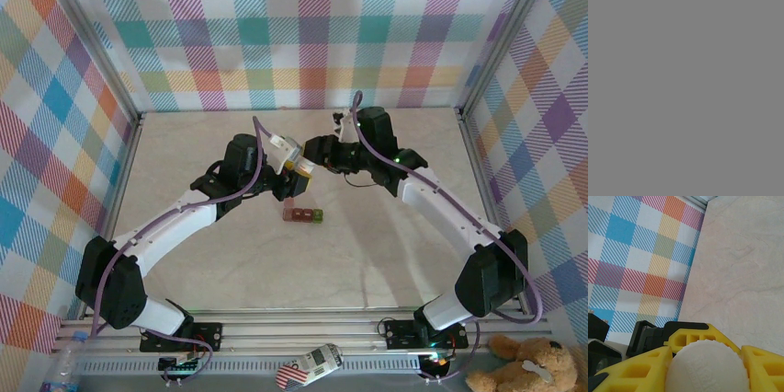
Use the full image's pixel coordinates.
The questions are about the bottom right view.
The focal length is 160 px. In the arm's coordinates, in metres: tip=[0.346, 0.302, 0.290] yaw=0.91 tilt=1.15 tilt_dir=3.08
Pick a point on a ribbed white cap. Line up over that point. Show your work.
Ribbed white cap: at (708, 373)
Spot straight below the gripper: (704, 355)
Gap right in the picture: about 0.012 m
Gap up in the picture: about -0.009 m
Picture right, in the arm's axes = (cos(yaw), sin(yaw)) = (cos(0.91), sin(0.91)) = (0.614, 0.790)
Picture up, in the arm's axes = (-sin(yaw), cos(yaw)) = (-0.790, 0.614)
Move = gap right * picture right + gap up * picture up = 0.012 * (0.614, 0.790) + (-0.009) * (-0.790, 0.614) = (0.014, 0.004) m
New position = tip + move = (0.346, 0.302) + (0.014, 0.004) = (0.360, 0.306) m
Length of the move = sqrt(0.014^2 + 0.004^2) = 0.015 m
Lined up already (within 0.02 m)? 0.015 < 0.02, so yes
